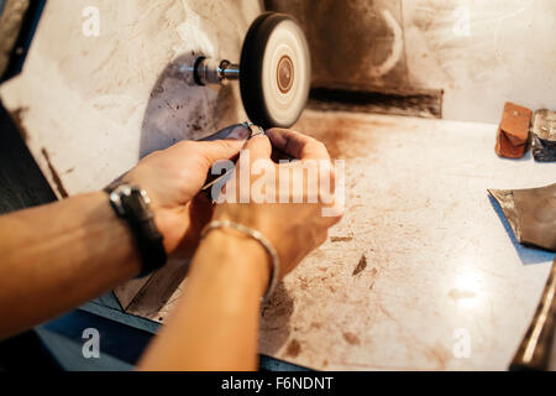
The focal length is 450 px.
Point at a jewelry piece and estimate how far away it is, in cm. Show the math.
Position in the image: (260, 240)
Edge pixels: (224, 220), (277, 282)
Apparent span = sqrt((277 - 224)^2 + (282 - 220)^2) = 82 px
Physical span ≈ 5.3 cm
Depth = focal length * physical span / apparent span = 450 * 5.3 / 82 = 29.1 cm
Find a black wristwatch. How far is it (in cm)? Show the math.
Position in the image: (139, 223)
Edge pixels: (120, 182), (160, 267)
Apparent span = sqrt((160 - 120)^2 + (267 - 182)^2) = 94 px
Physical span ≈ 6.6 cm
Depth = focal length * physical span / apparent span = 450 * 6.6 / 94 = 31.6 cm
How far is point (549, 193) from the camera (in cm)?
37.8
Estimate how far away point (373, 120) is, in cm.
56.0
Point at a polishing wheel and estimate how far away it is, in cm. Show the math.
Position in the image: (267, 71)
Edge pixels: (256, 124), (278, 14)
Apparent span = sqrt((278 - 256)^2 + (124 - 14)^2) = 112 px
Physical span ≈ 11.0 cm
Depth = focal length * physical span / apparent span = 450 * 11.0 / 112 = 44.2 cm
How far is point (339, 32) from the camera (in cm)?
53.1
